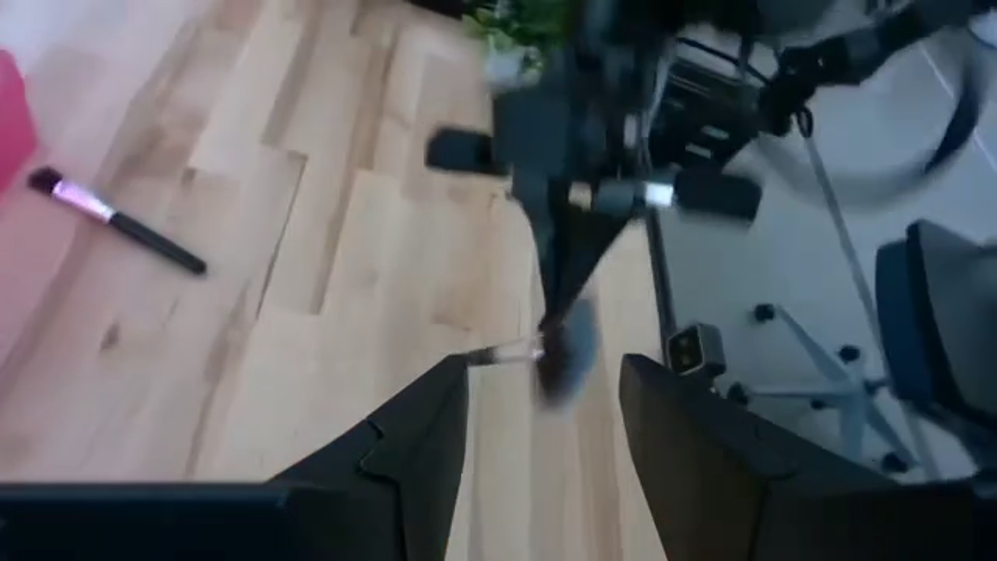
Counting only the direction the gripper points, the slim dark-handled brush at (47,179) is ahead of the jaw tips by 270 millimeters.
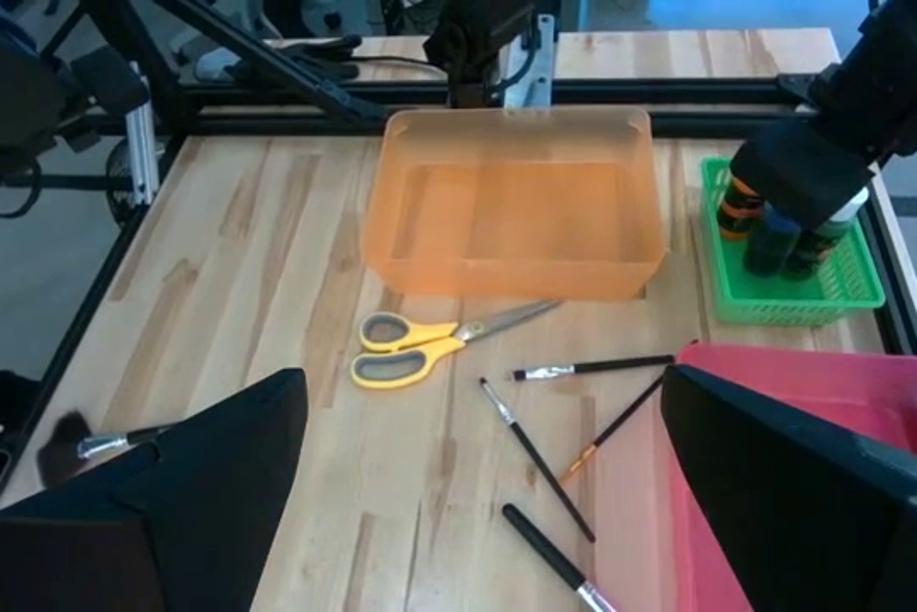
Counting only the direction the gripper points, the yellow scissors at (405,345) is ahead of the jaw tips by 350 millimeters.
